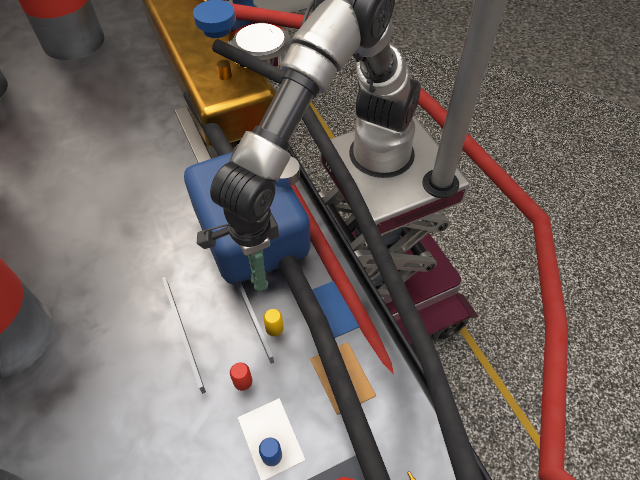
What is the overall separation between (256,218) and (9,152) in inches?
40.91

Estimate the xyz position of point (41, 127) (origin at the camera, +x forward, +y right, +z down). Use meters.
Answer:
(1.500, -0.807, -0.326)

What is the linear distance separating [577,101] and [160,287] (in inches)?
101.35

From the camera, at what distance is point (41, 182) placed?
1.38m

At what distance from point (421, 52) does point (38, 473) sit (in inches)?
112.75

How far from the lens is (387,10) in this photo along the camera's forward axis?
31.39 inches

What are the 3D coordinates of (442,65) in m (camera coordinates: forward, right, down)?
(3.019, 0.714, -1.018)

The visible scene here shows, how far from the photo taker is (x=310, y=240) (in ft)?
4.17

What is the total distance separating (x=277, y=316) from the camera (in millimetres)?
1088

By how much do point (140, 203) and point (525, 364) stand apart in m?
1.51

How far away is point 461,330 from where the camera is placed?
2.06 m

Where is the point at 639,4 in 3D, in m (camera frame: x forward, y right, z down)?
(3.382, 2.088, -1.539)

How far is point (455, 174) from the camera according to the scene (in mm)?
1297

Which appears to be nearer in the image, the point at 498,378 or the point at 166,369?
the point at 166,369

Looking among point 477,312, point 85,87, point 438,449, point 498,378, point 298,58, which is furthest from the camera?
point 477,312

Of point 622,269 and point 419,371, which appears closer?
point 419,371

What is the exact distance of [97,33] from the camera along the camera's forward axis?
1.69 m

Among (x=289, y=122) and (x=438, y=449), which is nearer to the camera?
(x=289, y=122)

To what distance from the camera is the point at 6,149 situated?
1449mm

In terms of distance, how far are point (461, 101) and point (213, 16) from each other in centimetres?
63.5

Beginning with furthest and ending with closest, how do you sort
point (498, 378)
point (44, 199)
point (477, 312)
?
point (477, 312) → point (498, 378) → point (44, 199)

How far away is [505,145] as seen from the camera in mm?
2646

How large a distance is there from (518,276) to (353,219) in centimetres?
92.4
